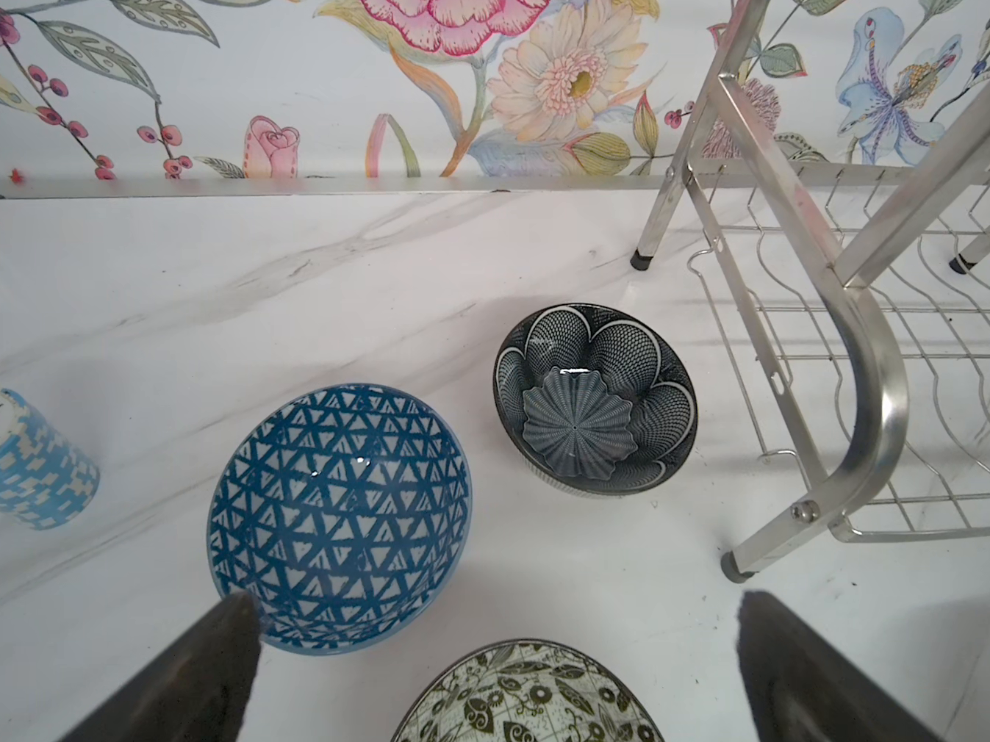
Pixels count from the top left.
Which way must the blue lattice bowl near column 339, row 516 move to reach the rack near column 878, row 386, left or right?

right

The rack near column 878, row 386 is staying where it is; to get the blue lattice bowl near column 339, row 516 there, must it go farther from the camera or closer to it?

closer

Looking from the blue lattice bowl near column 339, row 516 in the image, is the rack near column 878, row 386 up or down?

up

